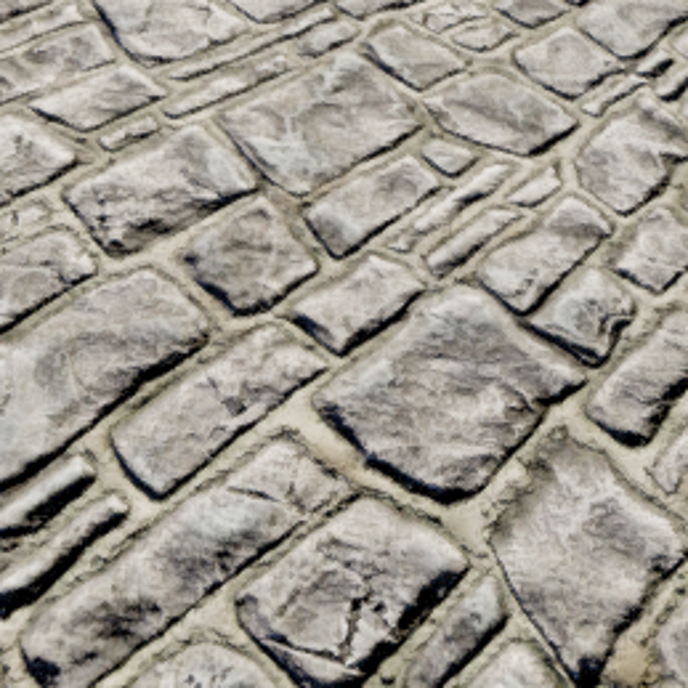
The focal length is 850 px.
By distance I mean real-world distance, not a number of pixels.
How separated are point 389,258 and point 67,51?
5.30ft

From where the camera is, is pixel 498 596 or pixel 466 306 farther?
pixel 466 306

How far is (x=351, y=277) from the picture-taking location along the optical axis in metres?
2.99

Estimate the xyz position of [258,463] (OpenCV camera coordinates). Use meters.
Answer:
(-0.24, 0.34, 2.52)

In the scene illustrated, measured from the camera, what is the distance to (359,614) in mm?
2314

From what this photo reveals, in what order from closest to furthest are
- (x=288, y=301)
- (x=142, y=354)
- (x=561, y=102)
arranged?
(x=142, y=354) < (x=288, y=301) < (x=561, y=102)

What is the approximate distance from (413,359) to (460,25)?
207 cm

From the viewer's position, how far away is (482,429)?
272cm

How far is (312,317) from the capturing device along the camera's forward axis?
113 inches

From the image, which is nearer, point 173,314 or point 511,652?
point 511,652

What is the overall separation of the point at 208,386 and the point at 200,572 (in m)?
0.58

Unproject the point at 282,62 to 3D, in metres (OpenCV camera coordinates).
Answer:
(-0.26, -1.24, 3.64)

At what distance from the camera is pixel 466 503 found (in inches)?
101

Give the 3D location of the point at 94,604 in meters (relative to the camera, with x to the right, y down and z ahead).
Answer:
(-0.63, 0.65, 2.22)

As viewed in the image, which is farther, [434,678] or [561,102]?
[561,102]

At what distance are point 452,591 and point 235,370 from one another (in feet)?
3.04

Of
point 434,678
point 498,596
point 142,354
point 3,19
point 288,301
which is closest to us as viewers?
point 434,678

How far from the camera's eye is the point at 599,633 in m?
2.40

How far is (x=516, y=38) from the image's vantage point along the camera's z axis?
4082 mm

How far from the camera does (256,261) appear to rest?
9.72 feet

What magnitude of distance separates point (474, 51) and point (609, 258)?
1323 millimetres

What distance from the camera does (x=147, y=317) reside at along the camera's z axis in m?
2.75

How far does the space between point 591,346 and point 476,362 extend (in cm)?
45
